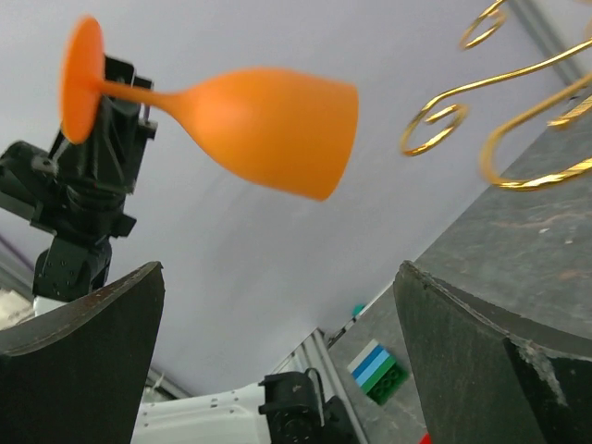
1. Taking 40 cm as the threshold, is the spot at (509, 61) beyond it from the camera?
Yep
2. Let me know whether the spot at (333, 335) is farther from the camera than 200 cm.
Nope
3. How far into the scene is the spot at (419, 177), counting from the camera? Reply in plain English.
Roughly 82 cm.
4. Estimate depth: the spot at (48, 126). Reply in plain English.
68 cm from the camera.
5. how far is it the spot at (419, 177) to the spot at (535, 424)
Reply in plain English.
~79 cm
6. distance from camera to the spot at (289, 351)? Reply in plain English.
That's 86 cm.
